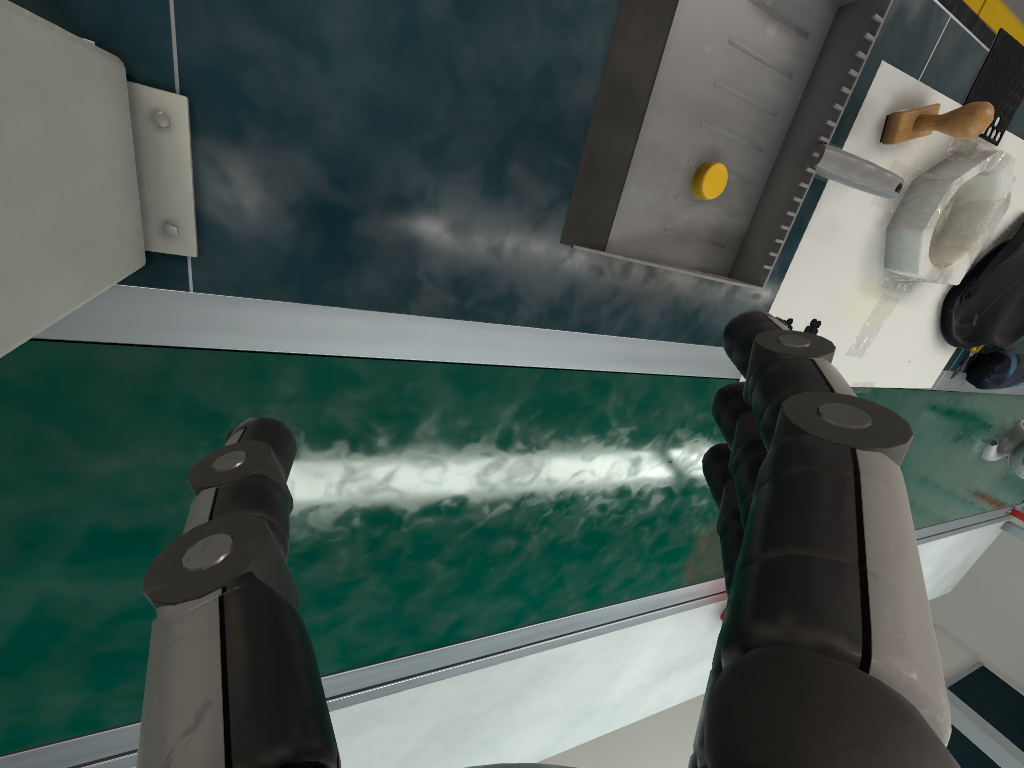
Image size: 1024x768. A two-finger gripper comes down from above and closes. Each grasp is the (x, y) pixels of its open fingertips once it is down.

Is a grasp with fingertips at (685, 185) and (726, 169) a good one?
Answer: Yes

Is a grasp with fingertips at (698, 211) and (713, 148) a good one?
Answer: Yes

